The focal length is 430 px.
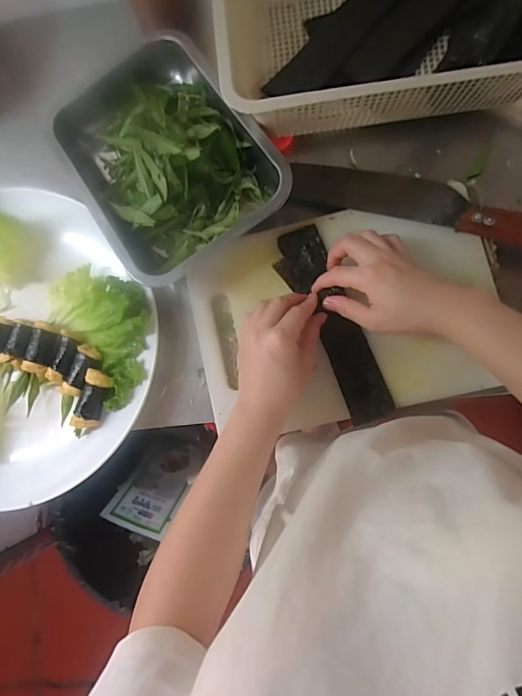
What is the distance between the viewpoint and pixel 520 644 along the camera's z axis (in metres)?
0.162

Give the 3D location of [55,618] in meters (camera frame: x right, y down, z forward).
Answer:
(-0.686, 0.903, 1.431)

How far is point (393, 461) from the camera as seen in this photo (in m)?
0.318

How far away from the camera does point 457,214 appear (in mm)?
434

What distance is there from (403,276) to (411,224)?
0.104 metres

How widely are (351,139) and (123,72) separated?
0.269 metres

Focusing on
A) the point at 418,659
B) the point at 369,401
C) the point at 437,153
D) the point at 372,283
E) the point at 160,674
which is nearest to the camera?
the point at 418,659

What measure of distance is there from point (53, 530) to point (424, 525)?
2.806ft

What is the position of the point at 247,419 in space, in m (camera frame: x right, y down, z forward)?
(-0.013, 0.065, 0.388)

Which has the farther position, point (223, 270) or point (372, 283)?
point (223, 270)

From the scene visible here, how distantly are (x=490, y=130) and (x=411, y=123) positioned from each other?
0.084m

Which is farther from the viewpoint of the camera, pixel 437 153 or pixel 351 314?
pixel 437 153

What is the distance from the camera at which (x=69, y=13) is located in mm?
548

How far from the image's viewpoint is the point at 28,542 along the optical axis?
0.828 meters

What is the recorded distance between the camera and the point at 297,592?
0.220 metres

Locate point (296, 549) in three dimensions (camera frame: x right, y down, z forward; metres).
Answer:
(0.020, 0.115, 0.246)

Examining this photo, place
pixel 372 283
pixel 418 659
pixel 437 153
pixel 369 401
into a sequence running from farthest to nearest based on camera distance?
1. pixel 437 153
2. pixel 369 401
3. pixel 372 283
4. pixel 418 659

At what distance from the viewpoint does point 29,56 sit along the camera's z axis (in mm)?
538

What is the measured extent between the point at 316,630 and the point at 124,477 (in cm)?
90.1

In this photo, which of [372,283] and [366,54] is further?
[366,54]

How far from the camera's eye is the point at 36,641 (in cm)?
139.7

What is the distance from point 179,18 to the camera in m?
0.485

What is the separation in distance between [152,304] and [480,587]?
1.226 feet
